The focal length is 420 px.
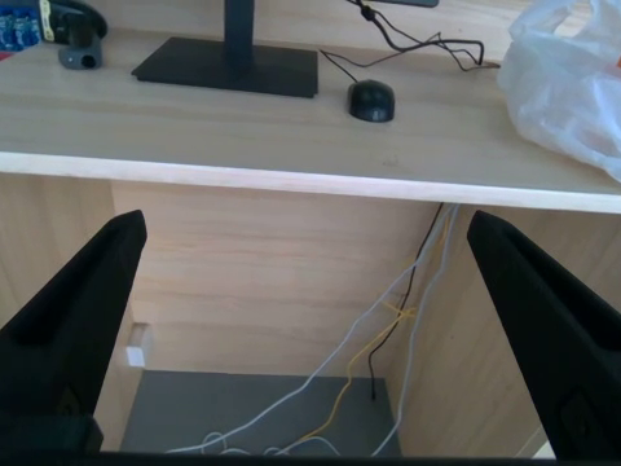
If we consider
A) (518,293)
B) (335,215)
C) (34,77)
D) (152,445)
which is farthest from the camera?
(152,445)

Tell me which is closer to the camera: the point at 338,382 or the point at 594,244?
the point at 594,244

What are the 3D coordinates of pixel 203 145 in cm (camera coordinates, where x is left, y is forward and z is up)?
(9.5, 36.6, 7.7)

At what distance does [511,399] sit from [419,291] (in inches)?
13.97

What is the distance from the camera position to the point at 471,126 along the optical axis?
501 millimetres

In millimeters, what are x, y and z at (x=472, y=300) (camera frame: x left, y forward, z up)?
(-317, 855, -135)

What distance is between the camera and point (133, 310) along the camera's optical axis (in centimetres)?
108.6

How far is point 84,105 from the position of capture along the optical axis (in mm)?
419

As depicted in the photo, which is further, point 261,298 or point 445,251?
point 261,298

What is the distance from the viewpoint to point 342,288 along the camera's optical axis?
1.07m

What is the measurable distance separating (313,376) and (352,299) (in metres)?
0.33

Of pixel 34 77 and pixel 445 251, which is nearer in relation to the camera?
pixel 34 77

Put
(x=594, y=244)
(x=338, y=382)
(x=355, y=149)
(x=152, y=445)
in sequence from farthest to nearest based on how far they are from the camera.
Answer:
(x=338, y=382), (x=152, y=445), (x=594, y=244), (x=355, y=149)

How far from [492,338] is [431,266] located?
246 millimetres

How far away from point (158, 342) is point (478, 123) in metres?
1.02

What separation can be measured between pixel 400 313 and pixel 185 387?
64.4cm

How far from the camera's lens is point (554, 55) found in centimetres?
45.5

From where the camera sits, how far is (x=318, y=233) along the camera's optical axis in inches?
37.91

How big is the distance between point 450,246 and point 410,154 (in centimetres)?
57.2

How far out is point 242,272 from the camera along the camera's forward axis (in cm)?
102.4

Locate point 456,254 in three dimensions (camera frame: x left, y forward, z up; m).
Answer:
(-0.303, 0.911, -0.046)

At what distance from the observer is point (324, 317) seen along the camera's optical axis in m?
1.13

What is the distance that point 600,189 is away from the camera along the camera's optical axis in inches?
15.37
